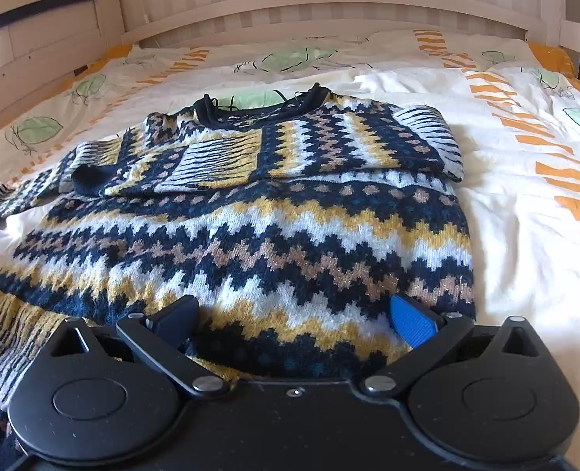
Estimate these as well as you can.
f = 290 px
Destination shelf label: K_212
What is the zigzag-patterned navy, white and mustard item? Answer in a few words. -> A knitted sweater
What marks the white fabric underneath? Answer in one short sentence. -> It has green leaf shapes and rows of orange dashes.
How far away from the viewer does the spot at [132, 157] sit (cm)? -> roughly 32.0cm
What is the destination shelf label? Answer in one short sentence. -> The destination shelf label is K_212.
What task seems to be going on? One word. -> Folding
